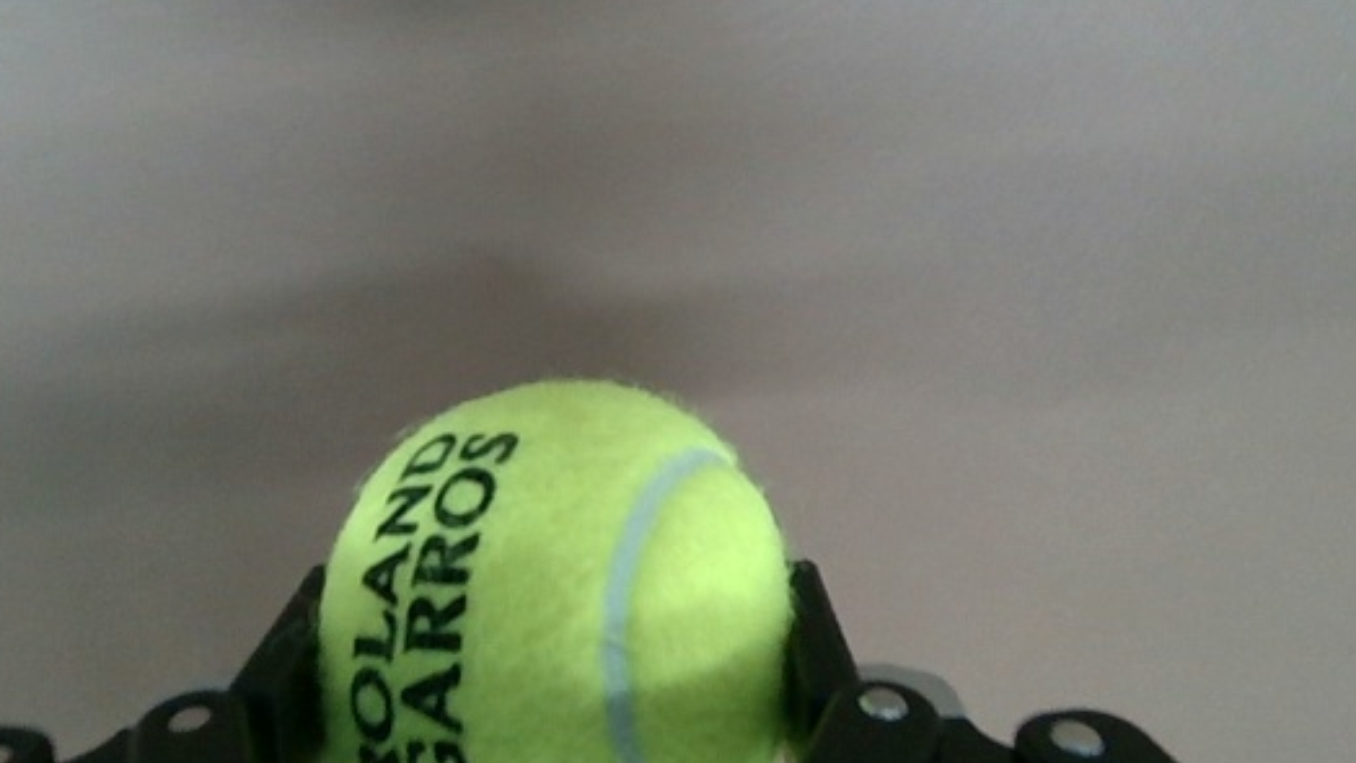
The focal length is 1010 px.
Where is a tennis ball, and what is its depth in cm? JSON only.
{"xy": [557, 598], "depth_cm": 11.9}
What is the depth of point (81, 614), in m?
0.300
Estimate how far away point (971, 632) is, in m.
0.296
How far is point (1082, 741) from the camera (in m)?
0.102
